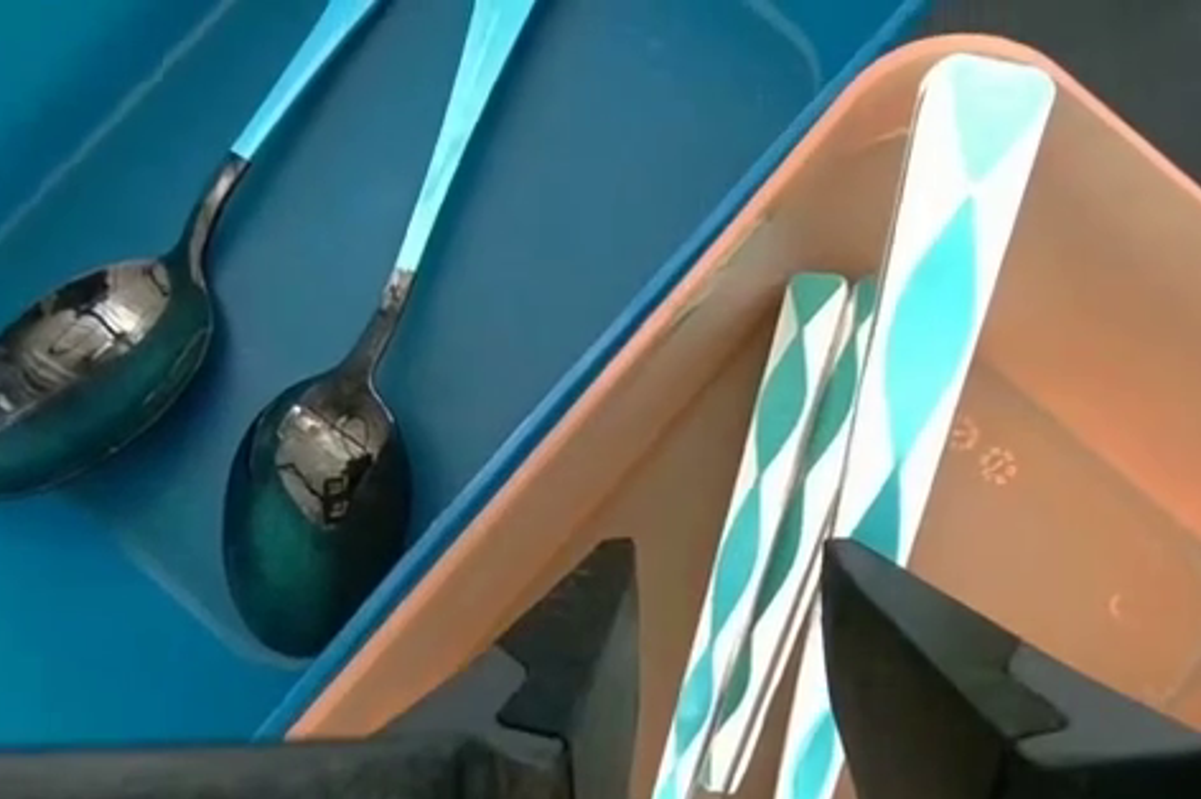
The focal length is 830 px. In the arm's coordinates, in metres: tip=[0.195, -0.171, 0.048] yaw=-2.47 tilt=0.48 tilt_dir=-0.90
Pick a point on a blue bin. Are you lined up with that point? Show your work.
Blue bin: at (599, 153)
Where the gripper would land: (709, 591)
Error right in the picture ≈ -0.021 m
Error up in the picture ≈ 0.087 m
Picture right, in the arm's axes = (cos(yaw), sin(yaw)) = (cos(-2.47), sin(-2.47)) = (-0.783, -0.622)
Picture up, in the arm's axes = (-sin(yaw), cos(yaw)) = (0.622, -0.783)
Move = error right · picture right + error up · picture up = -0.021 · (-0.783, -0.622) + 0.087 · (0.622, -0.783) = (0.071, -0.055) m
New position = tip + move = (0.195, -0.171) + (0.071, -0.055) = (0.266, -0.226) m
Length of the move = √(0.071² + (-0.055)²) = 0.090 m
Lined up (within 0.02 m)? 0.090 ≥ 0.02, so no
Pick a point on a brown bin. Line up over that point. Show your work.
Brown bin: at (1113, 459)
Where the gripper would land: (709, 591)
Error right in the picture ≈ 0.080 m
Error up in the picture ≈ 0.025 m
Picture right, in the arm's axes = (cos(yaw), sin(yaw)) = (cos(-2.47), sin(-2.47)) = (-0.783, -0.622)
Picture up, in the arm's axes = (-sin(yaw), cos(yaw)) = (0.622, -0.783)
Move = error right · picture right + error up · picture up = 0.080 · (-0.783, -0.622) + 0.025 · (0.622, -0.783) = (-0.047, -0.069) m
New position = tip + move = (0.195, -0.171) + (-0.047, -0.069) = (0.148, -0.240) m
Length of the move = √((-0.047)² + (-0.069)²) = 0.083 m
Lined up before moving (within 0.02 m)? 0.083 ≥ 0.02, so no
